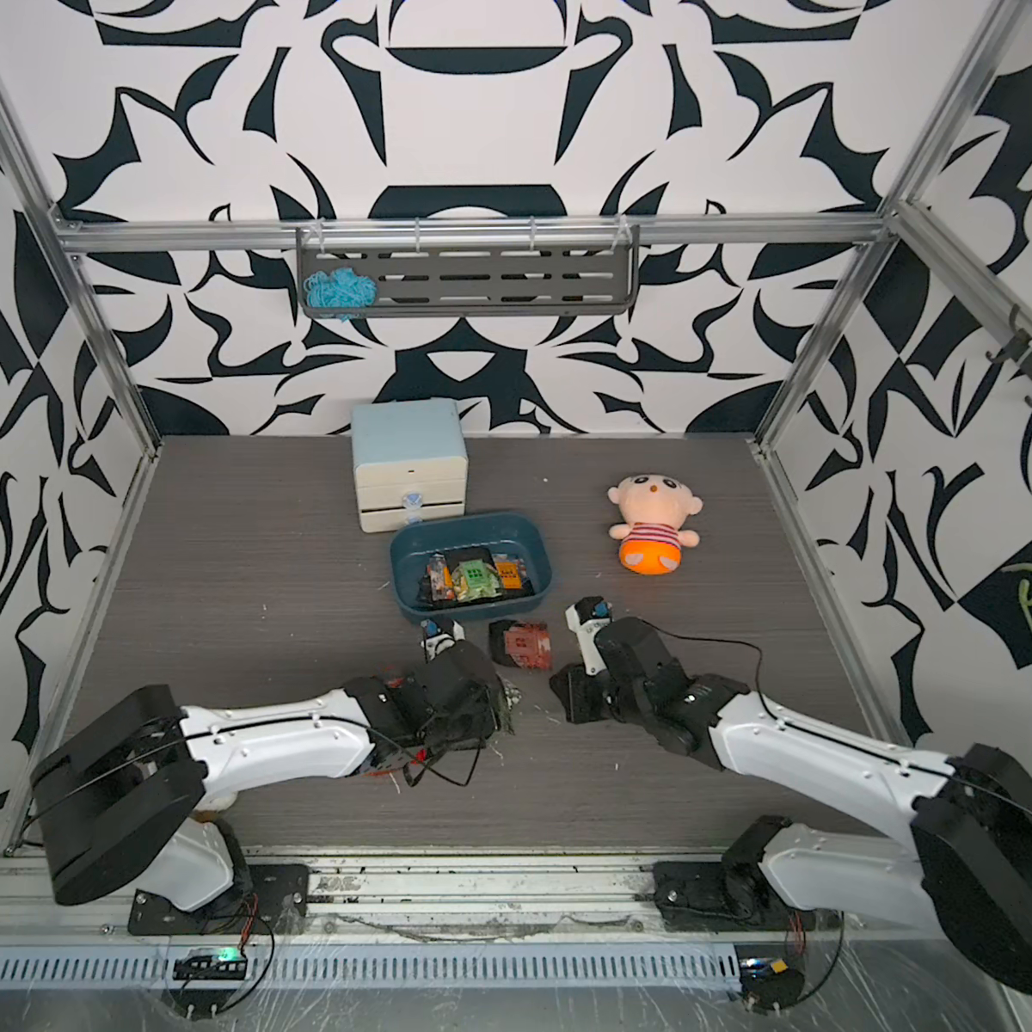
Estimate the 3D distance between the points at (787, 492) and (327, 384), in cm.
87.1
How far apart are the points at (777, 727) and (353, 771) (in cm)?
37.3
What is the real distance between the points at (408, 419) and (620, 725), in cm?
54.6
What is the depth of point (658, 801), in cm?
82.8
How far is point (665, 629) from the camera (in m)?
0.805
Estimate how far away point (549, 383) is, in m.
1.174
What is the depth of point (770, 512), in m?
1.132
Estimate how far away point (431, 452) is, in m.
0.986
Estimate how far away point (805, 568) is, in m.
1.067
